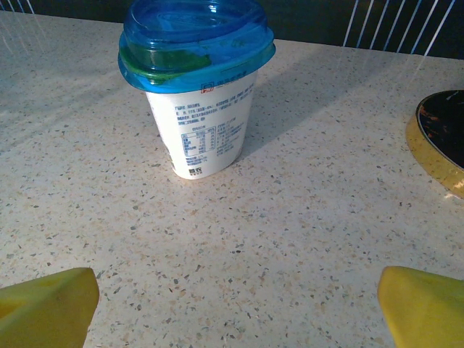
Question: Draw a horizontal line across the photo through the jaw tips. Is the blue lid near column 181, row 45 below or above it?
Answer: above

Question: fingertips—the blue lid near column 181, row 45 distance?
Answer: 0.120m

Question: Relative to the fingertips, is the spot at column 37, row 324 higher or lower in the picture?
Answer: lower

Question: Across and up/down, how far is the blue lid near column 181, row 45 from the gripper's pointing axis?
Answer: 0.029m to the left, 0.069m up

